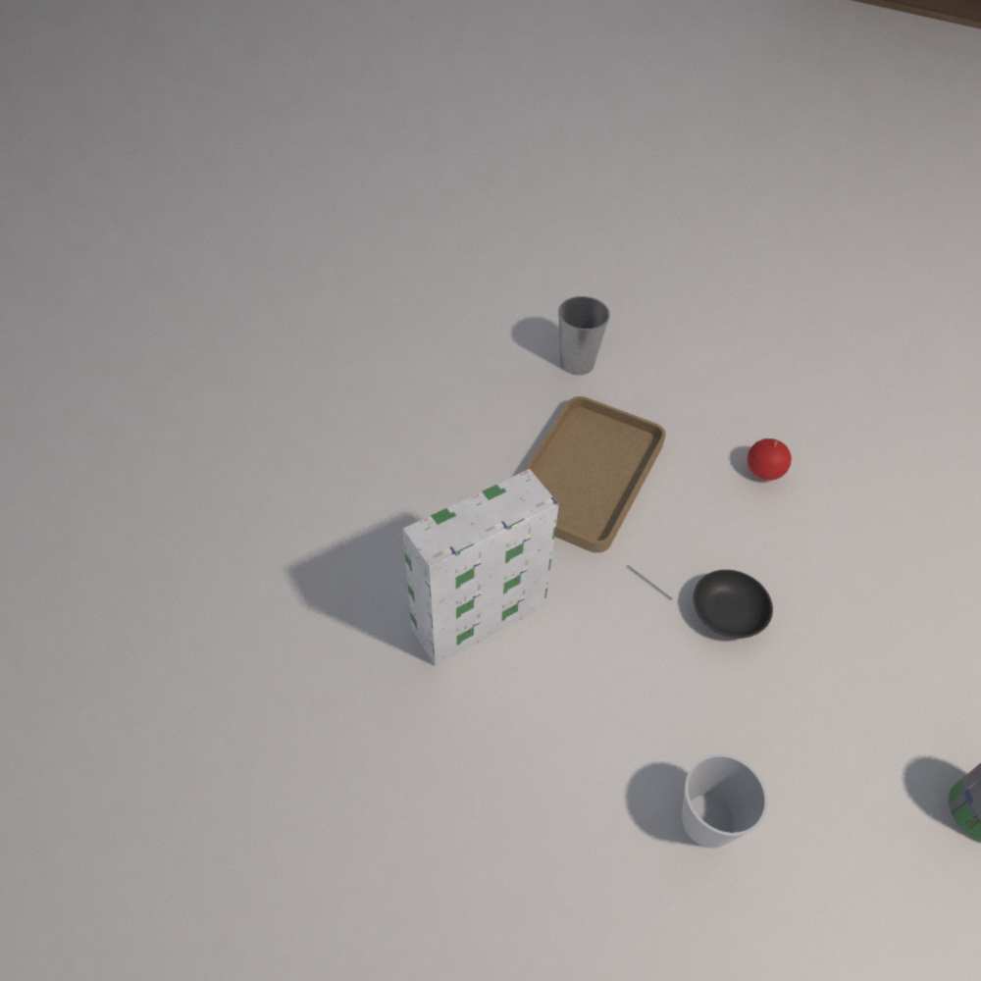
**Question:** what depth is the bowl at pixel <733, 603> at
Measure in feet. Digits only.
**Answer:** 3.7

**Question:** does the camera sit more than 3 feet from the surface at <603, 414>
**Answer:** yes

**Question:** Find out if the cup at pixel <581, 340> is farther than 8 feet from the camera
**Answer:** no

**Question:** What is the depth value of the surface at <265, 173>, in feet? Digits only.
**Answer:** 5.7

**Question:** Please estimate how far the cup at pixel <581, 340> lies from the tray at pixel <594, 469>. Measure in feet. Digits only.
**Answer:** 0.7

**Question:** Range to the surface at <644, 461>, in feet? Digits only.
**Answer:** 4.2

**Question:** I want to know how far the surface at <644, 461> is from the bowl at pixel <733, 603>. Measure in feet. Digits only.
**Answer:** 0.8

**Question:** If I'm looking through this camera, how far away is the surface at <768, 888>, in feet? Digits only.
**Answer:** 3.0

